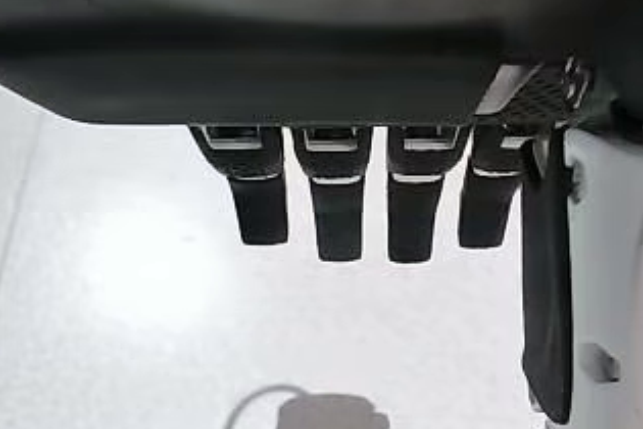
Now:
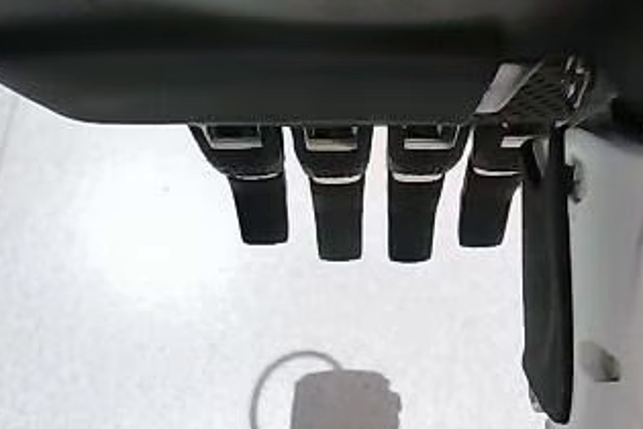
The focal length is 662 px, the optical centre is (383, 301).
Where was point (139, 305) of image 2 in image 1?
[157, 358]
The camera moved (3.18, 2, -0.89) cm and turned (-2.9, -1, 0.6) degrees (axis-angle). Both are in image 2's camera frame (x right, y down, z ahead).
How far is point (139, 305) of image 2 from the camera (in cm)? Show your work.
Match in image 1: (157, 358)
Lens distortion: small
With the camera's turn undone = (157, 358) rotated by (2.9, 1, -0.6) degrees = (171, 326)
Shift in x = 171 - 139 = 32 px
Pixels from centre = 171 - 383 = -212 px
Depth = (focal length · move right - pixels from centre · move ahead) / shift = (662 · 3.18 - (-212) · (-0.89)) / 32 = (2105.16 - 188.68) / 32 = 1916.48 / 32 = 59.9 cm
